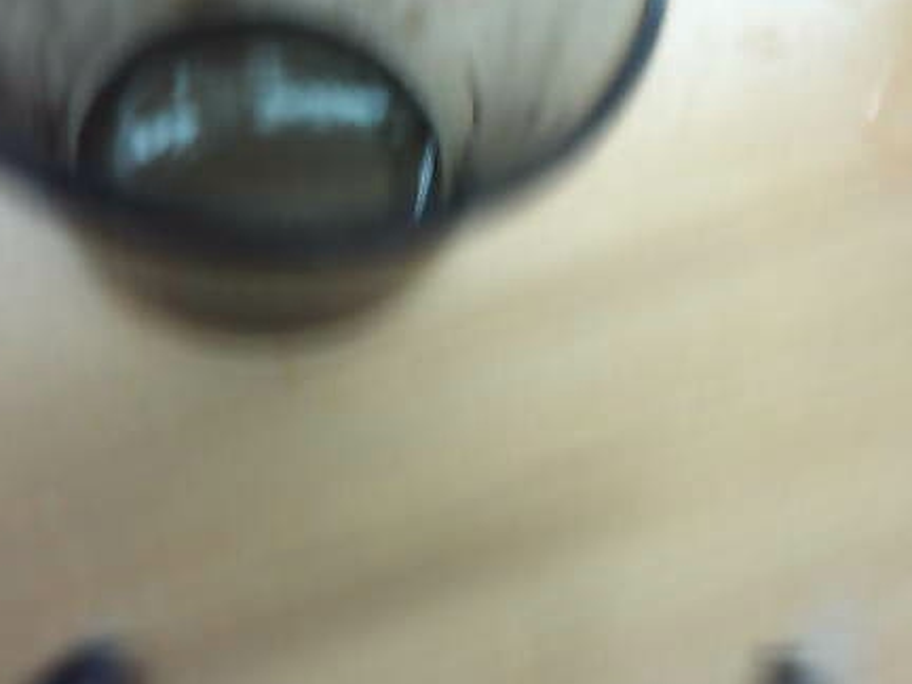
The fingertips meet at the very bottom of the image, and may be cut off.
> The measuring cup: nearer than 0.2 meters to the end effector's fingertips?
Yes.
